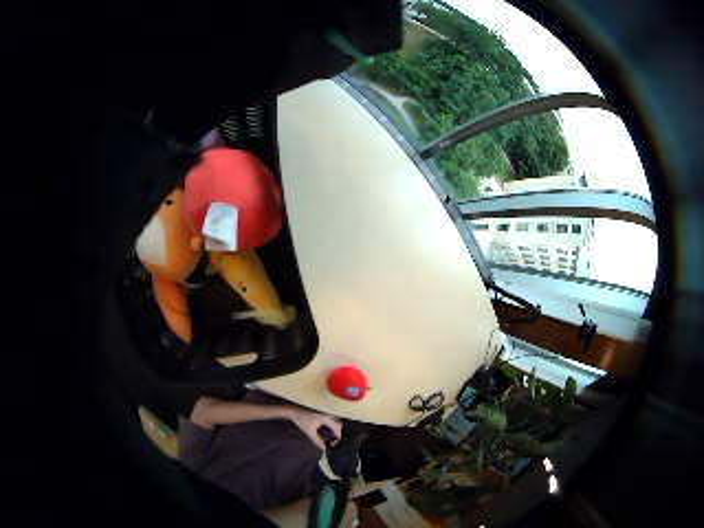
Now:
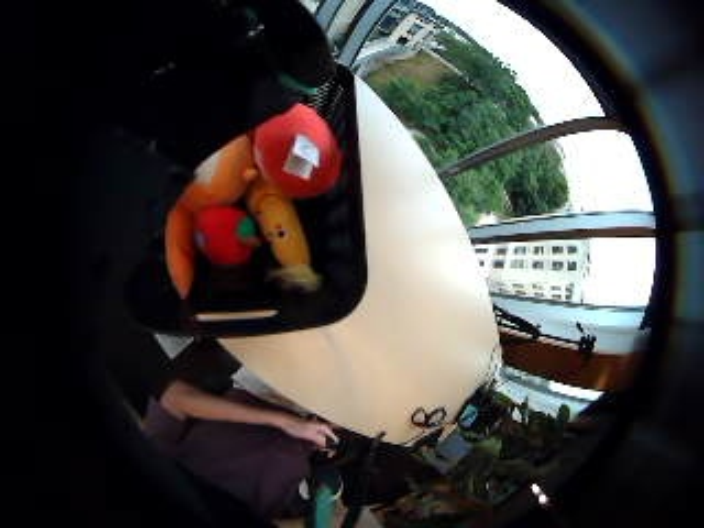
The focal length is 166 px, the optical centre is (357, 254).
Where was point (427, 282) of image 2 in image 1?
[411, 287]
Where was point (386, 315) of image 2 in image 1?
[368, 325]
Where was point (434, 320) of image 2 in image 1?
[421, 320]
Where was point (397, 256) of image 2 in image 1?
[373, 269]
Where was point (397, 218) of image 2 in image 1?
[370, 229]
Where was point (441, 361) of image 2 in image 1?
[433, 353]
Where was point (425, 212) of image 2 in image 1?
[404, 213]
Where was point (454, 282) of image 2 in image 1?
[442, 280]
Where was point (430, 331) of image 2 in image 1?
[418, 330]
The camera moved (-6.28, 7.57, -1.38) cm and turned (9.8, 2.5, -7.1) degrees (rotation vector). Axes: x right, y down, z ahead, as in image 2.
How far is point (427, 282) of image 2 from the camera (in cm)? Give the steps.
Same point in image 1: (411, 287)
Lens distortion: small
With the camera's turn undone = (411, 287) rotated by (-9.8, -2.5, 7.1) degrees = (399, 324)
Parallax in y = 324 - 282 = 42 px
Pixels from centre = 324 - 254 = 70 px
Depth = (focal length * move down - pixels from centre * move ahead) / parallax = (166 * 7.57 - 70 * (-1.38)) / 42 = (1256.62 - (-96.6)) / 42 = 1353.22 / 42 = 32.2 cm
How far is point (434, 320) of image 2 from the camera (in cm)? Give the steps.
Same point in image 1: (421, 320)
Lens distortion: too large to triangulate
Depth by eye ~ 33.2 cm
